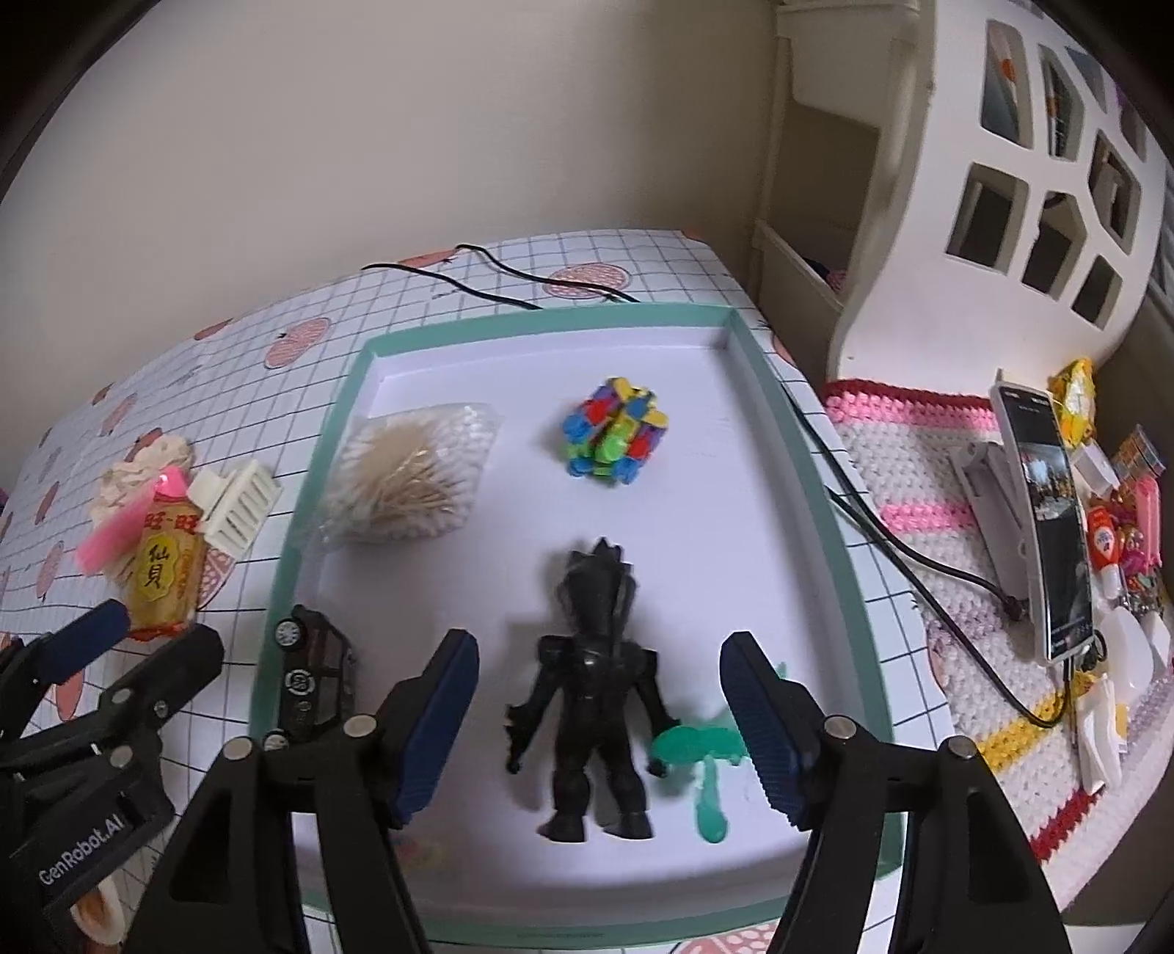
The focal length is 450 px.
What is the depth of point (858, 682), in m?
0.140
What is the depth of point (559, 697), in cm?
15.6
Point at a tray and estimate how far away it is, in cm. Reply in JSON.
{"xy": [727, 534], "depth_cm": 19.3}
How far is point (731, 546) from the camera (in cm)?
19.0
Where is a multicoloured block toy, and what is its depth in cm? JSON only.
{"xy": [613, 432], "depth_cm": 18.2}
